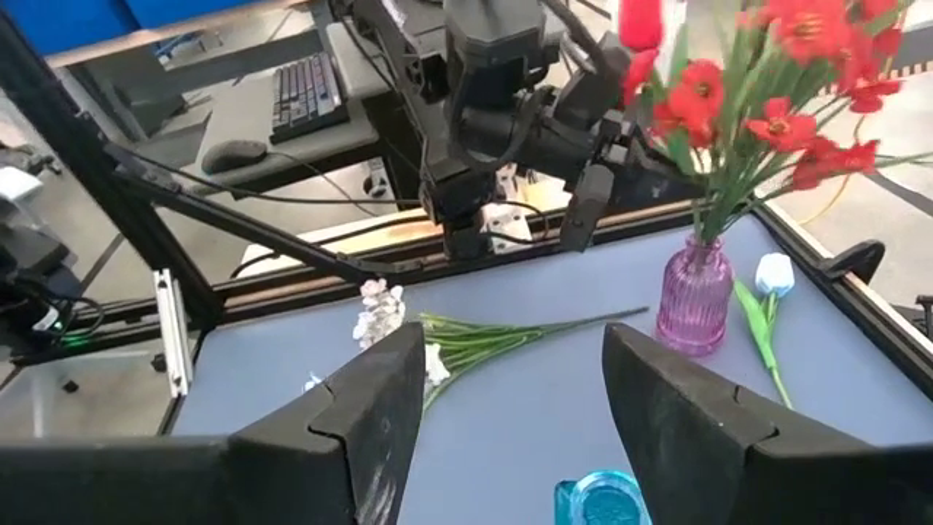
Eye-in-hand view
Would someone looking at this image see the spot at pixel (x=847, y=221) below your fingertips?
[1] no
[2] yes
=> 1
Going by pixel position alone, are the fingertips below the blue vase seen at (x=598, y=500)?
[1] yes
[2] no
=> 2
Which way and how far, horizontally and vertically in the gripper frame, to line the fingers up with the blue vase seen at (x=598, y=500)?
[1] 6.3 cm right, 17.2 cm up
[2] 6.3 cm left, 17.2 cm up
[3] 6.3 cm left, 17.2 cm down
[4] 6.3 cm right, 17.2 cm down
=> 4
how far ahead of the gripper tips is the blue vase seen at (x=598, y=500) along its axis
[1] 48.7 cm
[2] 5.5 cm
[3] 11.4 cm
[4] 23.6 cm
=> 3
